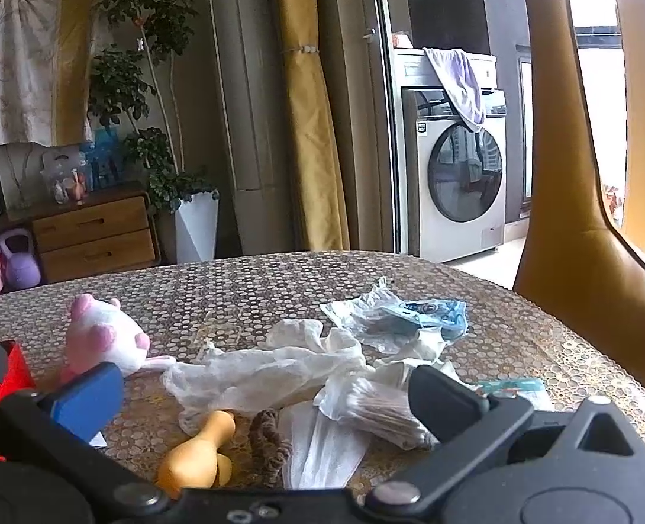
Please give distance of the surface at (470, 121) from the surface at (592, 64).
1.160 m
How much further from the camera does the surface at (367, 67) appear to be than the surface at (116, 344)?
1.182 m
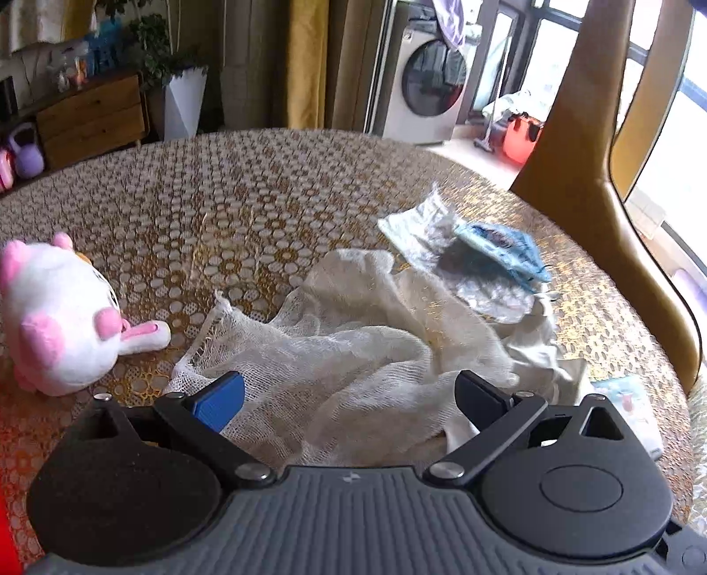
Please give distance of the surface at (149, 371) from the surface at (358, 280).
0.160 m
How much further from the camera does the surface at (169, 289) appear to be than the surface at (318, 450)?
0.090 m
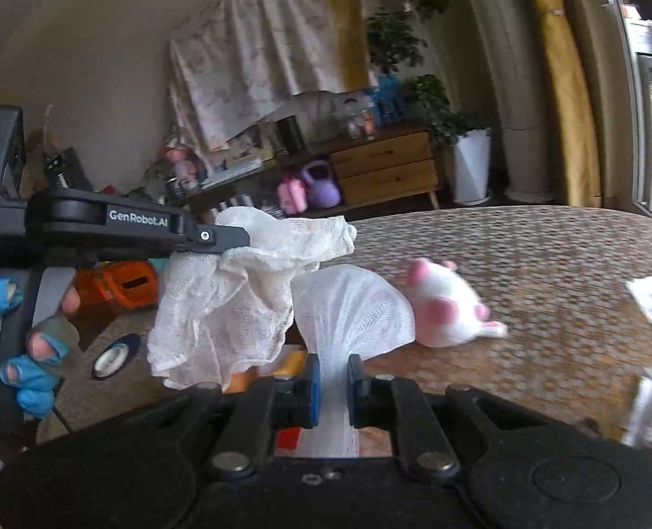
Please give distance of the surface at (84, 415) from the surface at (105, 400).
0.055 m
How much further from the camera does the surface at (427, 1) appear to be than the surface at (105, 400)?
0.783 m
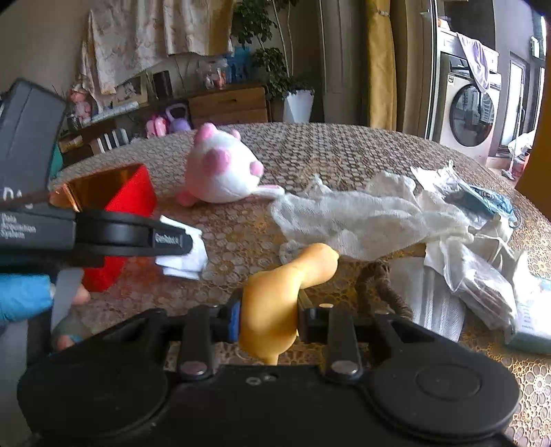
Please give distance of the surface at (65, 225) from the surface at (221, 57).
1.860 m
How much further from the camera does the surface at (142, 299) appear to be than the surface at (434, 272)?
0.040 m
